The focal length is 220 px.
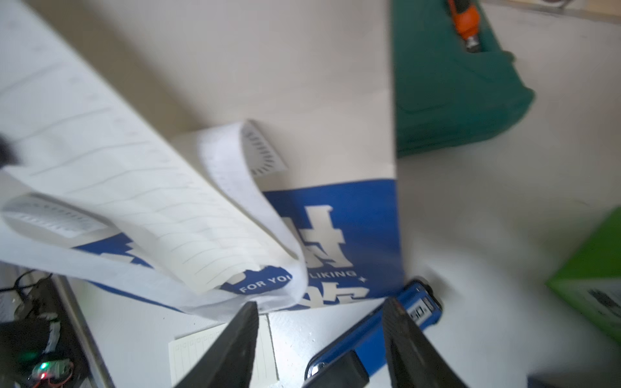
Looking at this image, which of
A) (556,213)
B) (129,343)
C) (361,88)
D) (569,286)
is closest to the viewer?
(361,88)

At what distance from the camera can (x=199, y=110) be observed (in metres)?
0.07

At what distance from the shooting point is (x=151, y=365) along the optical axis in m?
0.29

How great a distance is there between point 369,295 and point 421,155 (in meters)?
0.17

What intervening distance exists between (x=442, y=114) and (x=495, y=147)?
8.5 centimetres

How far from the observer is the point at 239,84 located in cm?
6.8

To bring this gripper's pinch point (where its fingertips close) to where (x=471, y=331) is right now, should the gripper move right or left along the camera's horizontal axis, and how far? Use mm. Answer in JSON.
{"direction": "right", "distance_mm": 150}

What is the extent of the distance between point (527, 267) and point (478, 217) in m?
0.06

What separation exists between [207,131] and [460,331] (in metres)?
0.27

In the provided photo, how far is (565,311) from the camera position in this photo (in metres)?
0.20

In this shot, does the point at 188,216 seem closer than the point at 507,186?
Yes

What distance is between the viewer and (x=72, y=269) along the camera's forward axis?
0.441 ft

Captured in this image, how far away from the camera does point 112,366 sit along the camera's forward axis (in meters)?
0.30

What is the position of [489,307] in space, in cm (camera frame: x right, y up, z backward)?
(17.0, -10.8, -21.2)

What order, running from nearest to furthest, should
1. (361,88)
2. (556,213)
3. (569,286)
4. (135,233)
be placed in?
(361,88), (135,233), (569,286), (556,213)

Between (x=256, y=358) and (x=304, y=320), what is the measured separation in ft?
0.23

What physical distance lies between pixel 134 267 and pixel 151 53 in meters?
0.13

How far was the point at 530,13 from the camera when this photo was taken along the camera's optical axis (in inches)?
11.75

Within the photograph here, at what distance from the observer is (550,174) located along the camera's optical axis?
0.23 metres

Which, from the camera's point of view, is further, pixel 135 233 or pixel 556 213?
pixel 556 213

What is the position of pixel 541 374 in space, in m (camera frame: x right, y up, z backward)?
(0.196, -0.150, -0.189)

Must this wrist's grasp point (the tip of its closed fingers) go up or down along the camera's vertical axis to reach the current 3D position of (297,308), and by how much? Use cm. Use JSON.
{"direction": "down", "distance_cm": 8.1}

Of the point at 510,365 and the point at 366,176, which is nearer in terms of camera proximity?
the point at 366,176

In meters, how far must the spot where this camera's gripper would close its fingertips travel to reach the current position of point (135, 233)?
0.10

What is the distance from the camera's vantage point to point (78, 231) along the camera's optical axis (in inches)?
4.17

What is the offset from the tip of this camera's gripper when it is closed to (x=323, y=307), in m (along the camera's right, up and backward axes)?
(0.009, -0.077, -0.157)

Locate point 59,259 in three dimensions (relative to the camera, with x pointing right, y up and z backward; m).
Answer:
(-0.148, -0.038, -0.126)
